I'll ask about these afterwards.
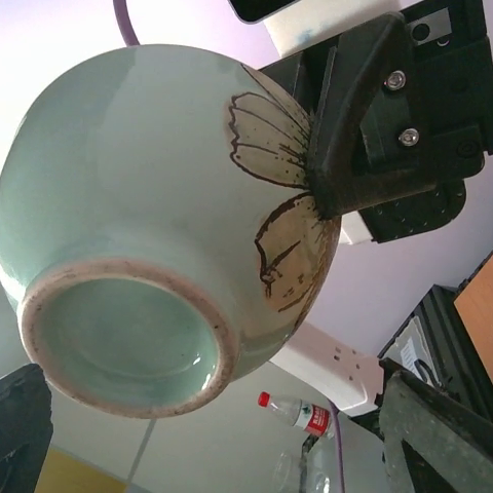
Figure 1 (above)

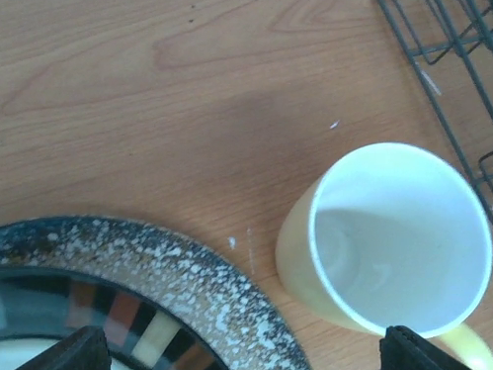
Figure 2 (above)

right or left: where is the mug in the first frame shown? left
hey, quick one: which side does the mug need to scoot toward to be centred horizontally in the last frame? left
